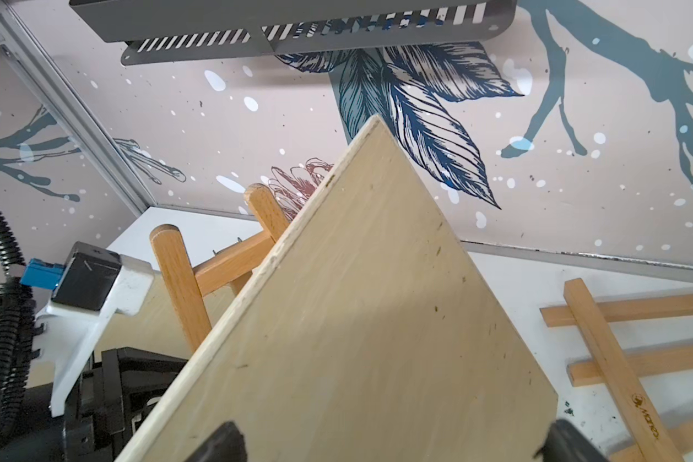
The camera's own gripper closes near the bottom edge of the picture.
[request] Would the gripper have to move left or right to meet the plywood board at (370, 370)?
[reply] That's left.
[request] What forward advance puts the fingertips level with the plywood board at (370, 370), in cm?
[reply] Still 6.6 cm.
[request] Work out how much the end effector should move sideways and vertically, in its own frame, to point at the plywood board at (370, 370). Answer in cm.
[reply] It's 1.3 cm left and 4.7 cm down in the gripper's frame.
